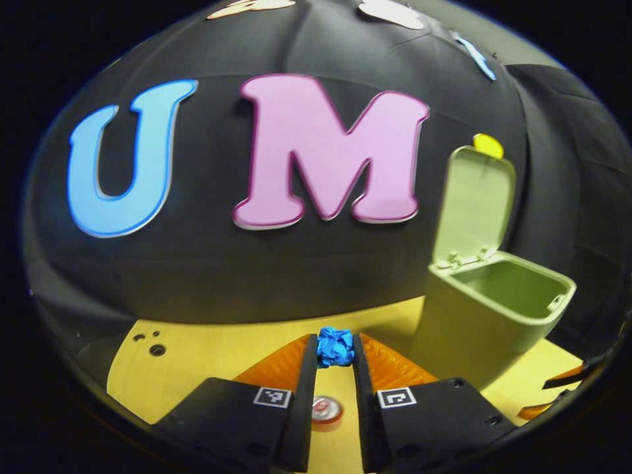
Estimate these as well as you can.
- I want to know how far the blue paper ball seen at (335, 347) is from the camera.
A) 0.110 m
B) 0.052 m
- A) 0.110 m
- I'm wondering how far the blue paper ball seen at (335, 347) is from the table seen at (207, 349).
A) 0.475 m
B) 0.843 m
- A) 0.475 m
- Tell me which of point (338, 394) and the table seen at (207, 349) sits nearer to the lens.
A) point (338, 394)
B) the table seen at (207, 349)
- A) point (338, 394)
